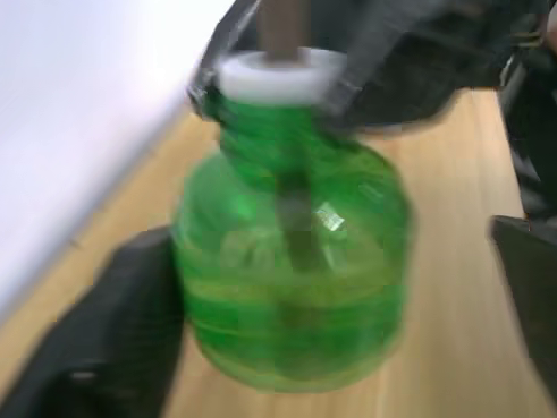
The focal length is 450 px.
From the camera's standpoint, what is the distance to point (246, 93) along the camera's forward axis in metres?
0.065

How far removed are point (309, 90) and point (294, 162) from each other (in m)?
0.012

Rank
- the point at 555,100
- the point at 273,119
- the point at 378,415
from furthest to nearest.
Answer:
the point at 555,100
the point at 378,415
the point at 273,119

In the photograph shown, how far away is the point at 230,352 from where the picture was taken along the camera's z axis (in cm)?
8.7

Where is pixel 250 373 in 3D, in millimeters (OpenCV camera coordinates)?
(-5, 32, 89)

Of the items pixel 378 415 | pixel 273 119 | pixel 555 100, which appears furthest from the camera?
pixel 555 100

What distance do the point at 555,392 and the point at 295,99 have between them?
0.067m

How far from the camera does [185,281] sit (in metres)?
0.082

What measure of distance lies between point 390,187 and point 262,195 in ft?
0.084

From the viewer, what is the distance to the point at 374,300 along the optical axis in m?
0.083

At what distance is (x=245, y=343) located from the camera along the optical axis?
85mm

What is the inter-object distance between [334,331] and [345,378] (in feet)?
0.048

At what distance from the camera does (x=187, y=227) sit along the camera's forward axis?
0.265ft

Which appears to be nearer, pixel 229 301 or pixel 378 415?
pixel 229 301

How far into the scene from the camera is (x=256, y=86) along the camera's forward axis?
6.4 cm

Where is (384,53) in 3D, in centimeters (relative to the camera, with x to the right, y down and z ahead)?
(1.7, -2.4, 6.9)

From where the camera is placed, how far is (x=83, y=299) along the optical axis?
71 mm

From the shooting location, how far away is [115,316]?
2.61 inches

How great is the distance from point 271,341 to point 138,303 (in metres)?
0.026

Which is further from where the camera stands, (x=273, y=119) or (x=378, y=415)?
(x=378, y=415)

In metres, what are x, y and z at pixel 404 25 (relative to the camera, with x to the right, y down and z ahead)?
(0.020, -0.029, 0.068)

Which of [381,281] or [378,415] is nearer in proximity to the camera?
[381,281]

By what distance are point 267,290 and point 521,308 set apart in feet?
0.164
